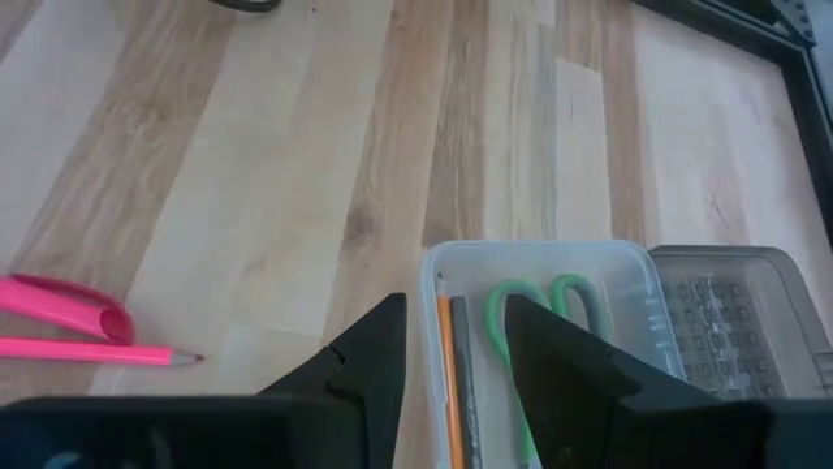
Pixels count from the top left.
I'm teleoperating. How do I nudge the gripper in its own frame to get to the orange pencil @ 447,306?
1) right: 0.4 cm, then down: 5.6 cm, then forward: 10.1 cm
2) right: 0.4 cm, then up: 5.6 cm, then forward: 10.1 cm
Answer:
1
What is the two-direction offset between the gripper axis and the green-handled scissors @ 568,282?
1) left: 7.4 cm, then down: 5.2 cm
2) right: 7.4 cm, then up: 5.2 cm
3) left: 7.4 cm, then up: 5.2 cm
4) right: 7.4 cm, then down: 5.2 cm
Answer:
4
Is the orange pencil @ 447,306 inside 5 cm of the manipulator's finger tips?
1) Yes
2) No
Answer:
2
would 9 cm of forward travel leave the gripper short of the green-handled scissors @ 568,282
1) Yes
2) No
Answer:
1
